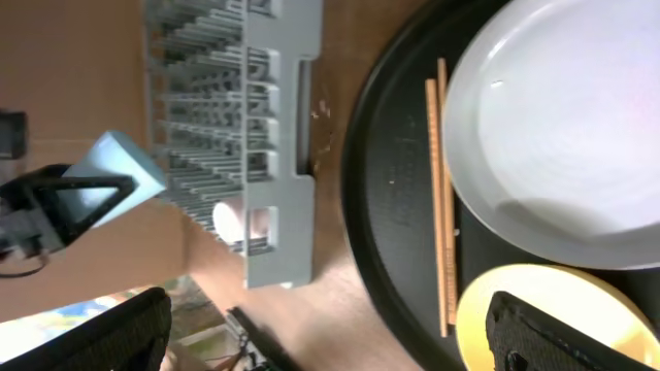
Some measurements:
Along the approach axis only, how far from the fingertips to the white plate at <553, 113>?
Approximately 16.3 centimeters
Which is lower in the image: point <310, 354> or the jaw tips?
Point <310, 354>
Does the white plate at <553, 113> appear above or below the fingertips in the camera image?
Above
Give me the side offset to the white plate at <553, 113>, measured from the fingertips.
Right 15.8 centimeters
